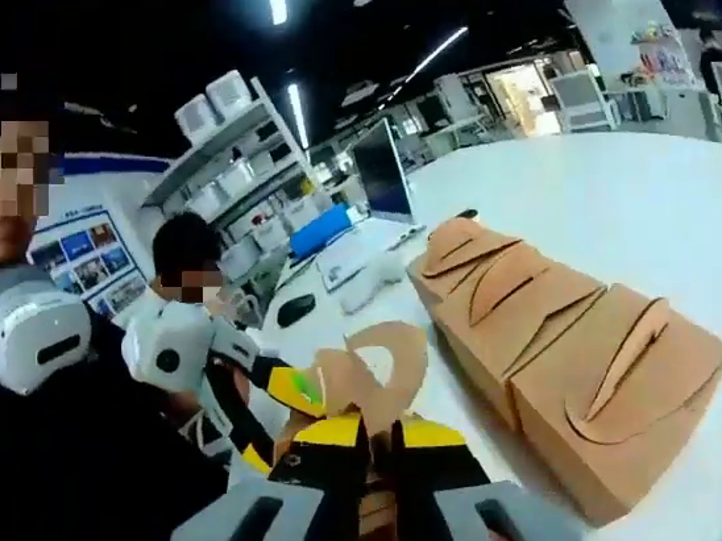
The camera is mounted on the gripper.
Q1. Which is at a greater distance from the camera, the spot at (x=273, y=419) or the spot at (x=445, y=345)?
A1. The spot at (x=273, y=419)

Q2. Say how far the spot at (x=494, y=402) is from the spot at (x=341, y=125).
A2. 243 inches

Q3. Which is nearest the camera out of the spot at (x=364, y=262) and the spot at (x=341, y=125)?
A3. The spot at (x=364, y=262)

